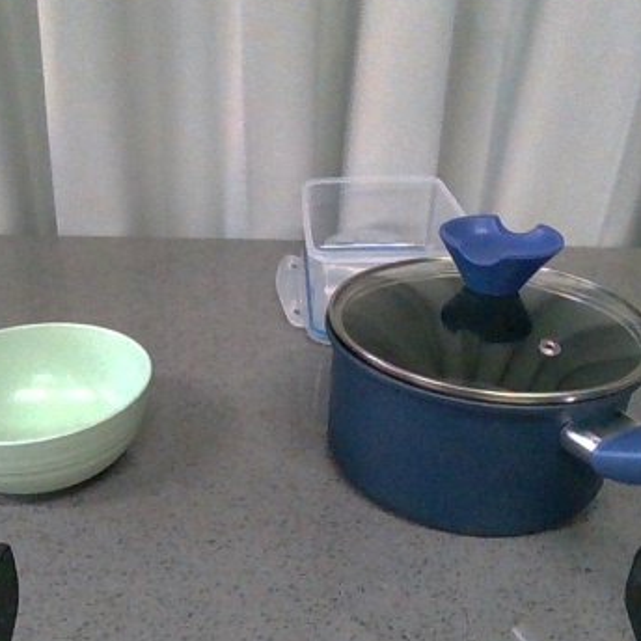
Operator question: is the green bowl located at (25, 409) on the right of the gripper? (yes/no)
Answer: no
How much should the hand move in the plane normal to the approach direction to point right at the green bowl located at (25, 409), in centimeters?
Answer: The gripper should go 15 centimeters left and 17 centimeters down.
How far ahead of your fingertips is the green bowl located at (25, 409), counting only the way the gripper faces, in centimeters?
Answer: 32 centimeters from the fingertips.
